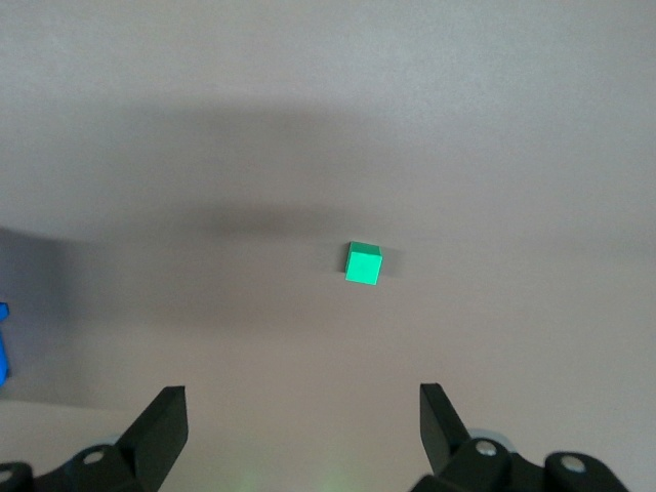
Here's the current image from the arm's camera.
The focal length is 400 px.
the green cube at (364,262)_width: 1.6in
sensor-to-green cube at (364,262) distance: 17.6in
